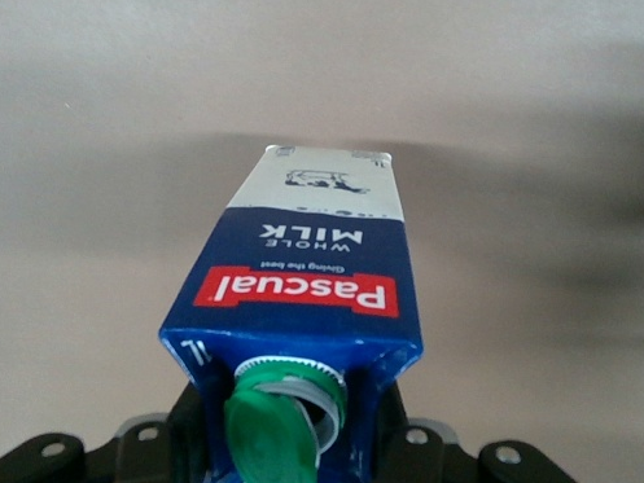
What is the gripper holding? A carton of whole milk
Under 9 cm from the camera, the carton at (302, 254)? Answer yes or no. No
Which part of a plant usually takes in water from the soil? The roots usually take in water from the soil.
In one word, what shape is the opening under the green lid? Round
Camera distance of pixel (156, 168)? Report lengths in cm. 42.8 cm
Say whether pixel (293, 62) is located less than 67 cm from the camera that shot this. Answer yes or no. Yes
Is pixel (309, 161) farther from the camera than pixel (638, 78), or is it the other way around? Pixel (638, 78)
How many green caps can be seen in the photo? There is one green cap.
